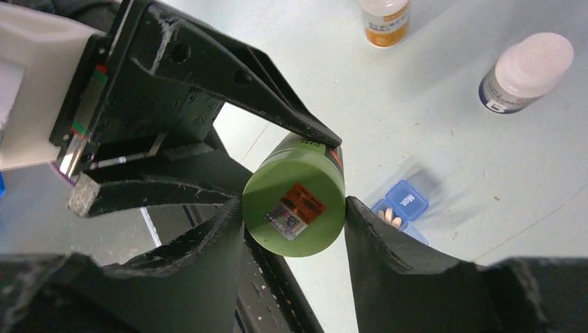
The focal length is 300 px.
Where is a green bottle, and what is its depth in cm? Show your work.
Location: (295, 187)
Edges: (243, 195), (344, 195)
Apparent size = 344 - 243 = 101 px
Physical size ≈ 4.6 cm
Depth = focal length × physical size / apparent size = 300 × 4.6 / 101 = 13.7 cm
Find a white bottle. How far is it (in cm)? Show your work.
Location: (528, 72)
Edges: (510, 48), (541, 95)
Apparent size = √((541 - 510)² + (95 - 48)²) = 56 px
Physical size ≈ 4.8 cm
Depth = focal length × physical size / apparent size = 300 × 4.8 / 56 = 25.7 cm
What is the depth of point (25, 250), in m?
0.513
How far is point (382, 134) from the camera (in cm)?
34.8
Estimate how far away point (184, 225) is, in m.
0.416
